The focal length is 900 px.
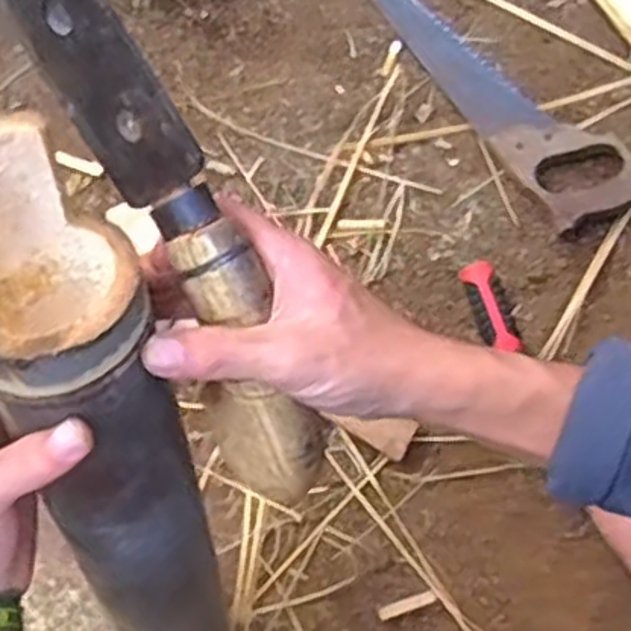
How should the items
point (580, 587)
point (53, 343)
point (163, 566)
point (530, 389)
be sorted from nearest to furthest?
point (53, 343) → point (530, 389) → point (163, 566) → point (580, 587)

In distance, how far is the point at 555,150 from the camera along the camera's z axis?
779 mm

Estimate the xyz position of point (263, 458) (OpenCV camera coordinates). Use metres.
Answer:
(-0.025, 0.070, 0.448)

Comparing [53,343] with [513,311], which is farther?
[513,311]

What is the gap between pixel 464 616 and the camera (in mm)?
754

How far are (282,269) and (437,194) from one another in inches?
17.00

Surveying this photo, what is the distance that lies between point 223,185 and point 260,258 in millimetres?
457

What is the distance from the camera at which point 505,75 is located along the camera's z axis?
0.808 metres

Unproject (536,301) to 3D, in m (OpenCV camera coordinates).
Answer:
(0.195, -0.013, 0.780)

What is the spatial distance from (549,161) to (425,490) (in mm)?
314

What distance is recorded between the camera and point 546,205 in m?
0.785

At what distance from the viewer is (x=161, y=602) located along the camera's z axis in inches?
22.62

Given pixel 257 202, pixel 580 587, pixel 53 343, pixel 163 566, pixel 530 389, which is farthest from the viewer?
pixel 257 202

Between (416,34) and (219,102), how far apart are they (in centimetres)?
20.2

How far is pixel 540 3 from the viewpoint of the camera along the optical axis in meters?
0.826

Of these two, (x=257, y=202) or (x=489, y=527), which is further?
(x=257, y=202)

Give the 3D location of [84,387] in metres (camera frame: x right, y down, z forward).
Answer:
(-0.095, 0.029, 0.378)

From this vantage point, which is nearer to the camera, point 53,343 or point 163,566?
point 53,343

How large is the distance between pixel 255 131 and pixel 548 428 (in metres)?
0.535

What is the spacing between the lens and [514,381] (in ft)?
1.334

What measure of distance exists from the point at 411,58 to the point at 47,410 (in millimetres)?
572

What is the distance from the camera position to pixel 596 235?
775 millimetres

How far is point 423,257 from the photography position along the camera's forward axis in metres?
0.814
